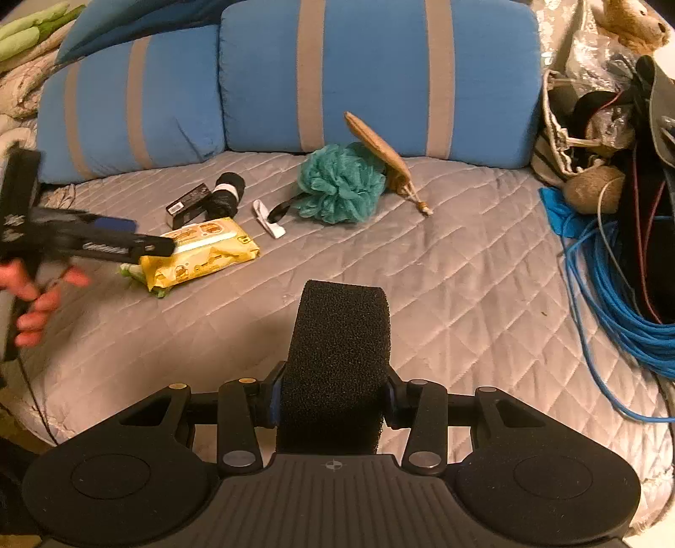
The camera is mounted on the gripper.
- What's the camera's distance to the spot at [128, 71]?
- 43.9 cm.
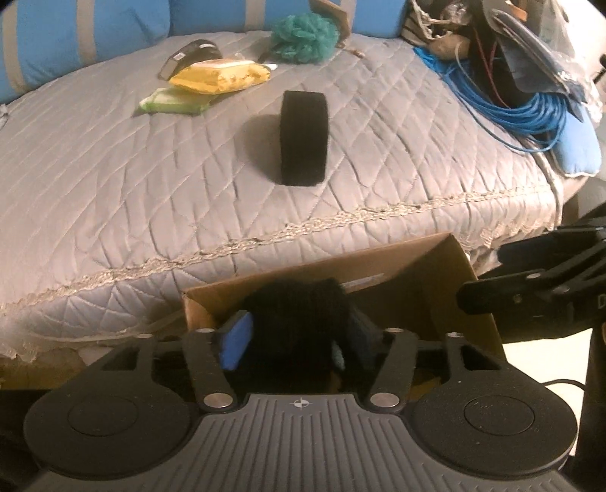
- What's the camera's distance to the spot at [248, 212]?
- 27.3 cm.
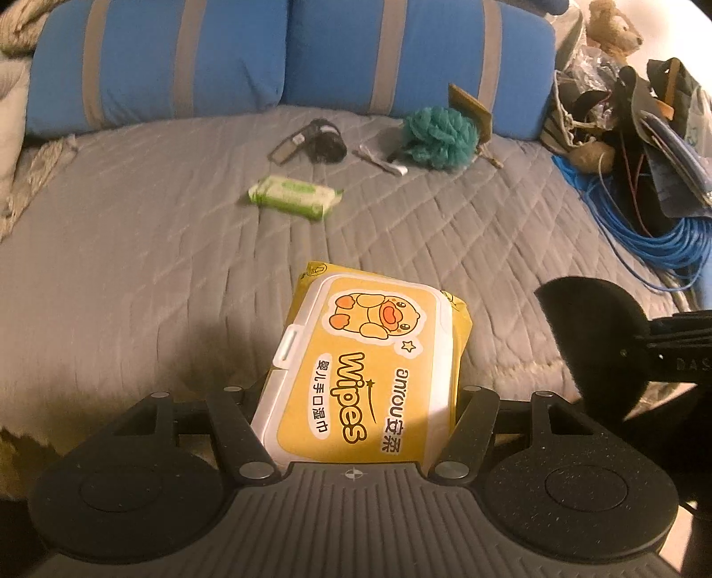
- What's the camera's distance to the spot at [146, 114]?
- 49.4 cm.
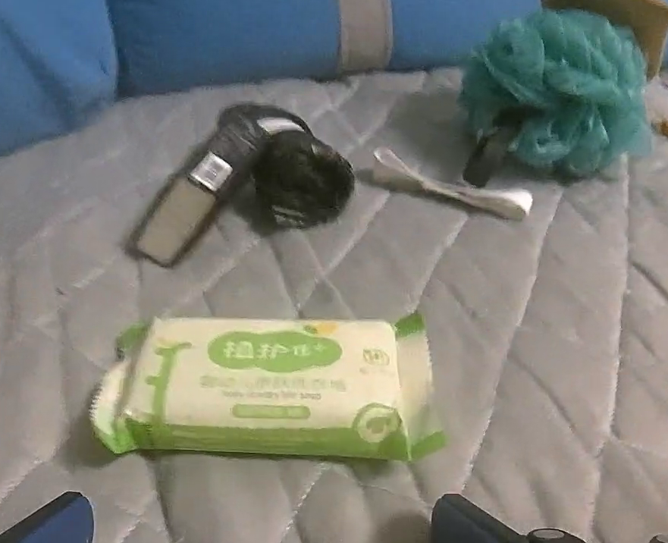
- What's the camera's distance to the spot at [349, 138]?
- 36.8 cm.
